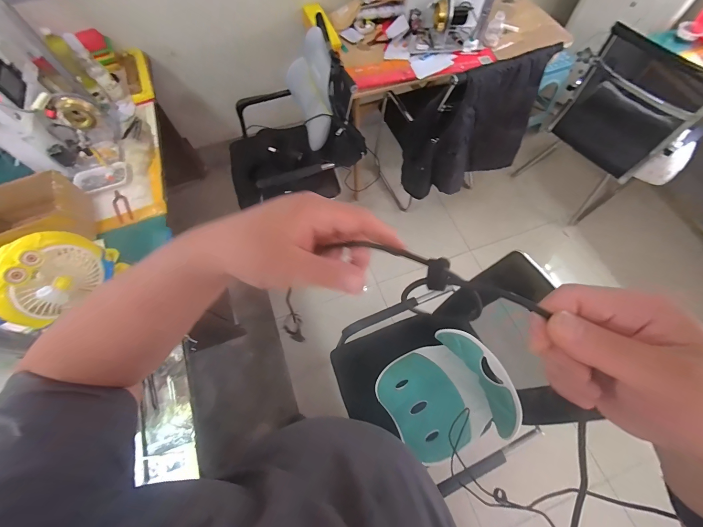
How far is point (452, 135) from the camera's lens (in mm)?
1139

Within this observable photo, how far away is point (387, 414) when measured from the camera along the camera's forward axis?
101.5 centimetres

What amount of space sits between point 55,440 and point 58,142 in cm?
127.3

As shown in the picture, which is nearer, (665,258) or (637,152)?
(637,152)

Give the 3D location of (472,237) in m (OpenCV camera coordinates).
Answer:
(0.780, -0.165, 1.903)

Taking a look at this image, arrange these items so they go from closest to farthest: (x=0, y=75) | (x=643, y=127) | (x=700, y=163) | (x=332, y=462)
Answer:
(x=332, y=462) < (x=0, y=75) < (x=643, y=127) < (x=700, y=163)

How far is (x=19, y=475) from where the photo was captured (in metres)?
0.212

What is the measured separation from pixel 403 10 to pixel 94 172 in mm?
1475

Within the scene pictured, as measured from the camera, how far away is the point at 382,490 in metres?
0.304

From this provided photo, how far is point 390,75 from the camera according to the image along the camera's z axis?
127.0 centimetres

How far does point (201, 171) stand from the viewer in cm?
191.7

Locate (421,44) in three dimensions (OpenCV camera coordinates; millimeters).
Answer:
(315, -983, 1322)

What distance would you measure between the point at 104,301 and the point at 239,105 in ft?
4.587

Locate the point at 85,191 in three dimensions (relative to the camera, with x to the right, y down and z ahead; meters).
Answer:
(-0.935, -0.255, 1.039)

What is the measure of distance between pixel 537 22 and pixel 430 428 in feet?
6.593

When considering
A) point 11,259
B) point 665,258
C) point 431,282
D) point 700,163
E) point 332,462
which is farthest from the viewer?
point 665,258

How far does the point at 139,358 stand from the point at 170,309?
0.071 metres

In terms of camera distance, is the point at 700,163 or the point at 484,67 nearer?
the point at 484,67

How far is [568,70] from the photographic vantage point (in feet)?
5.742

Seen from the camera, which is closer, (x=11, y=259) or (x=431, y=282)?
(x=431, y=282)

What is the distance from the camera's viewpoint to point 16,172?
1089 millimetres

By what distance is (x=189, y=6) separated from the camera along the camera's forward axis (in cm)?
152.9

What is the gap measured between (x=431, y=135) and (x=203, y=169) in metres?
1.502
